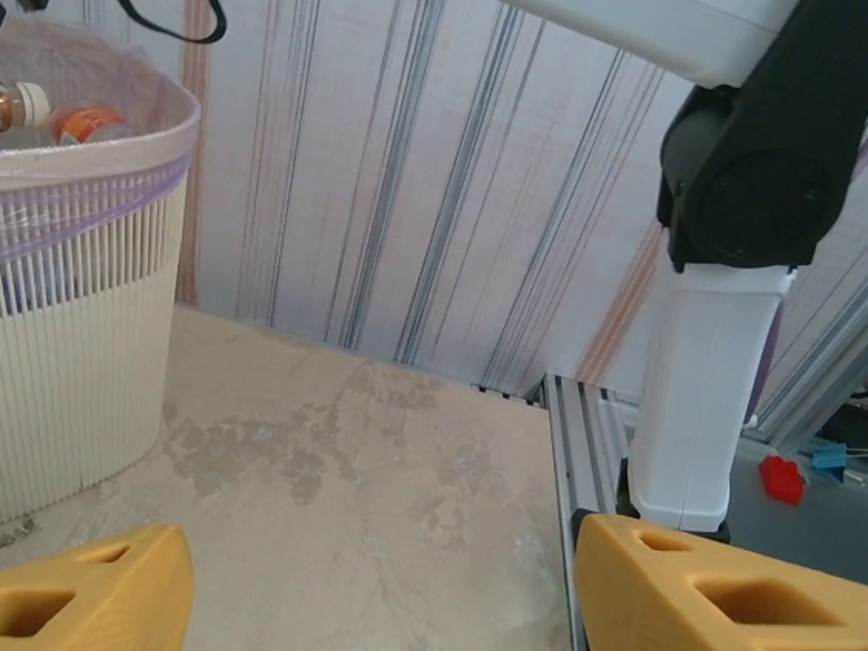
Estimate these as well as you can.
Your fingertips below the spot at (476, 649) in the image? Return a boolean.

False

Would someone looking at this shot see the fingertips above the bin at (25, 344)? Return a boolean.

False

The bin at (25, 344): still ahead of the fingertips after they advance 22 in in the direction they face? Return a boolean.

False

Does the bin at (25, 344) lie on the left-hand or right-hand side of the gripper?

left

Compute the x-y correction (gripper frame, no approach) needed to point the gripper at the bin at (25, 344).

8.4 in left, 3.8 in down

